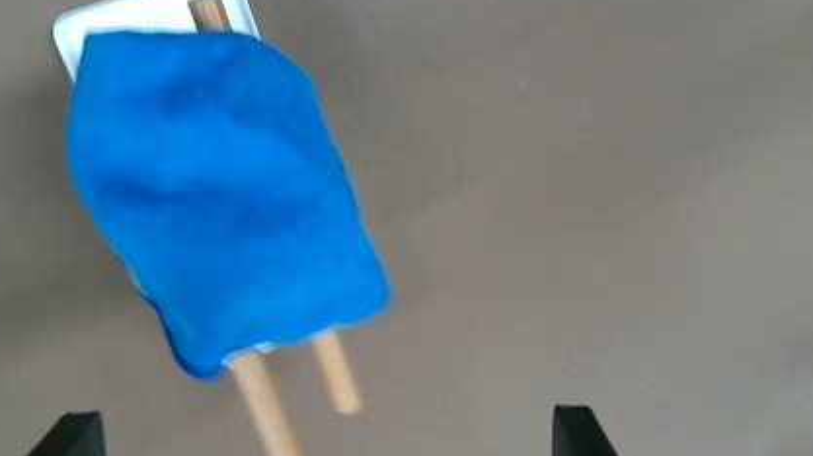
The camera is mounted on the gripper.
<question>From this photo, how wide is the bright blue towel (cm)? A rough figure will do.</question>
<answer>Something like 11 cm.</answer>
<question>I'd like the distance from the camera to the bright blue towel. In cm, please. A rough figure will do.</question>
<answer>31 cm.</answer>
